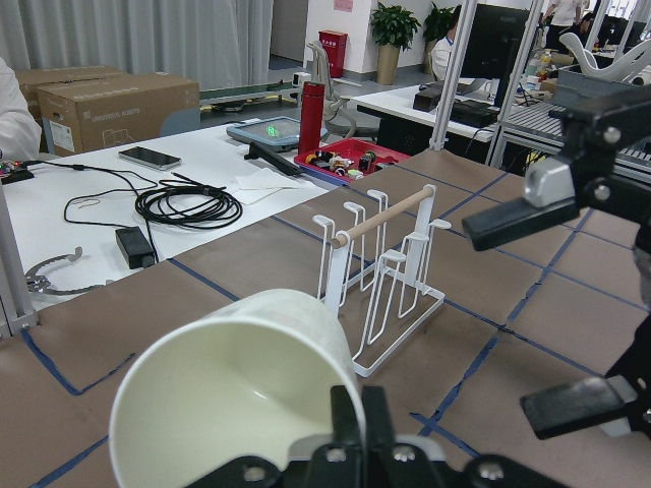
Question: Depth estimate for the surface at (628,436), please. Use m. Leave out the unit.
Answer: 0.557

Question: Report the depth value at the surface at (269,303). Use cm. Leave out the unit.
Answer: 17.9

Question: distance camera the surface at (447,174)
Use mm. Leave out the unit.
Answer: 1251

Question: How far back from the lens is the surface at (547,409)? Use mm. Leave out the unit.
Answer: 294

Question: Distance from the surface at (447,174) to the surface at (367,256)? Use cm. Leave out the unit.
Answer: 52.2

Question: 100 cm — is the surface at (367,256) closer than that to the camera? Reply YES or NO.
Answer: YES

